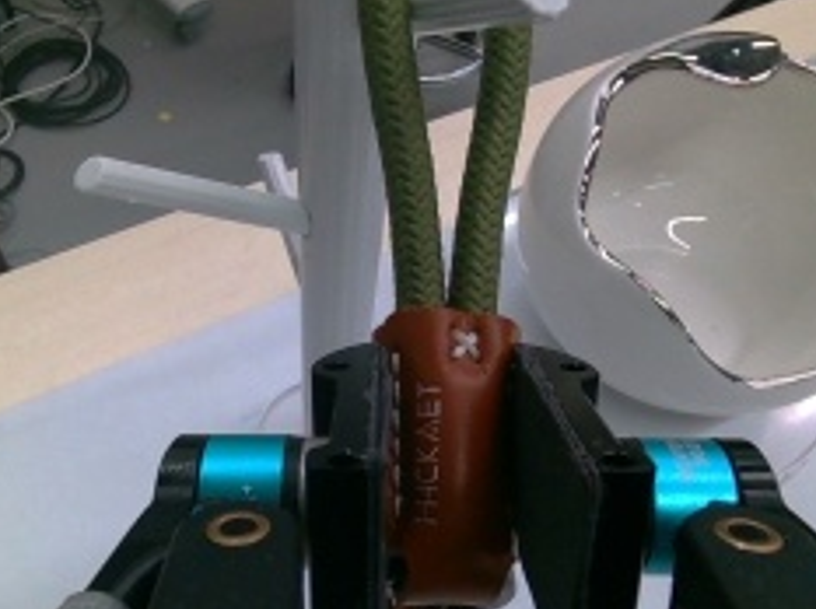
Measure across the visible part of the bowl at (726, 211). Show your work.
Actual span ≈ 12.4 cm
Edges: (617, 64), (813, 391)
Span in pixels = √((813 − 617)² + (391 − 64)²) = 381 px
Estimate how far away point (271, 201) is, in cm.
16.7
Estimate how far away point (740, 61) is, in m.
0.24
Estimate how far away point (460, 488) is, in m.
0.10
